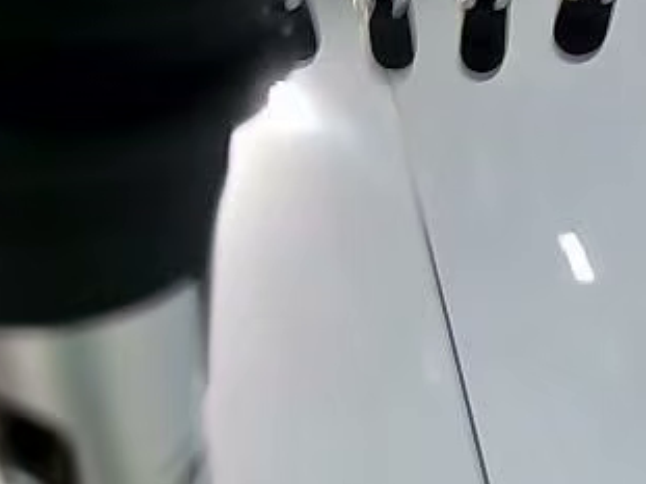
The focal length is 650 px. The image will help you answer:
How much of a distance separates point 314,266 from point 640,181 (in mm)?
432

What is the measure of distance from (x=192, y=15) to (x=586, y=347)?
599mm

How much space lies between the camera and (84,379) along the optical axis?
66 mm

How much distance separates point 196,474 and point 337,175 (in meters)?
0.836

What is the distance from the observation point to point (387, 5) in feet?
0.512

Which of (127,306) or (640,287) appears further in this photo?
(640,287)

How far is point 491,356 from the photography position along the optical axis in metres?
0.662

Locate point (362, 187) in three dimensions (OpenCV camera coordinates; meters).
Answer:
(0.053, -0.073, 0.880)

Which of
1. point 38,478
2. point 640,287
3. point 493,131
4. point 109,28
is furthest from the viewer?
point 493,131

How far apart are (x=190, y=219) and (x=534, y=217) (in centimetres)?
66.4

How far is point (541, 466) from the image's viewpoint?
0.577m

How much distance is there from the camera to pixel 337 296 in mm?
820

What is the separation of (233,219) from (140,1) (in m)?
1.015

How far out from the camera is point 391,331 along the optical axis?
73.7cm

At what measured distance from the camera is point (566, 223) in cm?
64.8

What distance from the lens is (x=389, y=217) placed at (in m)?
0.821

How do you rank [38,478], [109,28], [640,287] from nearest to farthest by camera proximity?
1. [109,28]
2. [38,478]
3. [640,287]

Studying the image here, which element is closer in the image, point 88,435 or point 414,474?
point 88,435

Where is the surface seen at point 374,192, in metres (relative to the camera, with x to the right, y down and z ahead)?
(0.069, -0.066, 0.861)

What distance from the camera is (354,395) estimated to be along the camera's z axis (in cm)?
73.4

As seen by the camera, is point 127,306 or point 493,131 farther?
point 493,131

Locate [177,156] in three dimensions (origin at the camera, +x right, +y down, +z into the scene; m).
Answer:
(-0.012, -0.007, 0.059)
